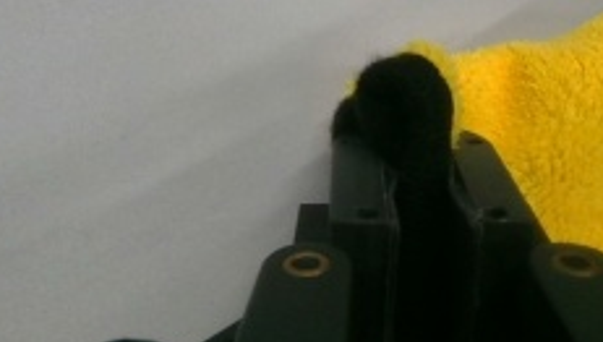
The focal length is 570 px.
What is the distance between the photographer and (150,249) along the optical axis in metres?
0.102

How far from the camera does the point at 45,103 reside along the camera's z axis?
0.353ft

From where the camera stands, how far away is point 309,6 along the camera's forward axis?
0.132 metres

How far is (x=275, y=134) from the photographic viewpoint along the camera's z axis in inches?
4.58

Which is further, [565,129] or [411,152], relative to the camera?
[565,129]

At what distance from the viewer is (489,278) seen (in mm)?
73

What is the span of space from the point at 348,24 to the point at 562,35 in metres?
0.062

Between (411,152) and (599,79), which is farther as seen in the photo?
(599,79)

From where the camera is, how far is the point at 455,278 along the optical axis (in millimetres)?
81

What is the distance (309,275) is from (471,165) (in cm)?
3.6

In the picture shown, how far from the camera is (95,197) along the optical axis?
10.3 centimetres

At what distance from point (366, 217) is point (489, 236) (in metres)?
0.017

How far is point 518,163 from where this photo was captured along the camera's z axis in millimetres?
113

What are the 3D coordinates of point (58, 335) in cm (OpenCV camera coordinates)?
(-3.8, 2.6, 9.4)

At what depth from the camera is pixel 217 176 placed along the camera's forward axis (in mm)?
110

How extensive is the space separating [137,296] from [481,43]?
0.100m

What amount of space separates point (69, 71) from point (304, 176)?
0.161 ft

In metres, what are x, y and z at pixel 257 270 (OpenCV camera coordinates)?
(-0.008, 0.018, 0.105)

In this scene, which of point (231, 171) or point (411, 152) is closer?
point (411, 152)

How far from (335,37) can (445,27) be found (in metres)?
0.031

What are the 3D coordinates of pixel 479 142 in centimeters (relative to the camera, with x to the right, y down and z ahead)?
(3.1, -0.5, 9.8)
